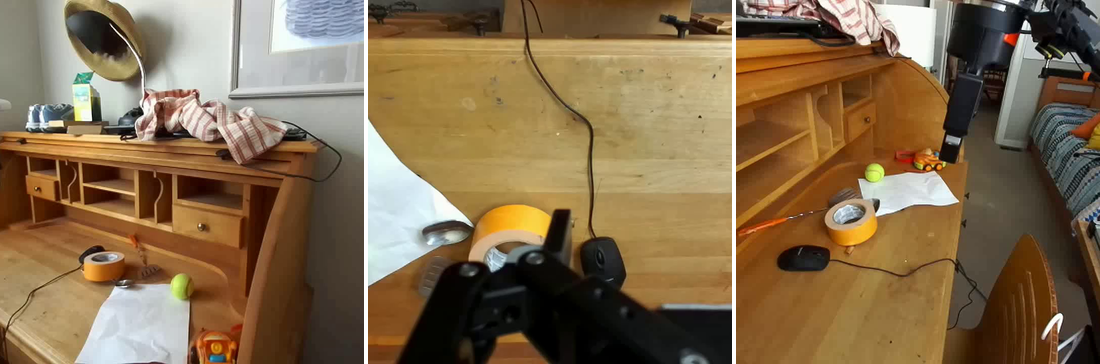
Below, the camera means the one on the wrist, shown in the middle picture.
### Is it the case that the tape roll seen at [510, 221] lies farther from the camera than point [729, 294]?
No

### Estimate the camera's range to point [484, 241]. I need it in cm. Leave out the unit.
46.8

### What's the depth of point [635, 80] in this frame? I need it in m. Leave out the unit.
0.425

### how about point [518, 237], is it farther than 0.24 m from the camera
Yes

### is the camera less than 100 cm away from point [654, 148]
Yes

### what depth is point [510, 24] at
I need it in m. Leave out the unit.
0.741

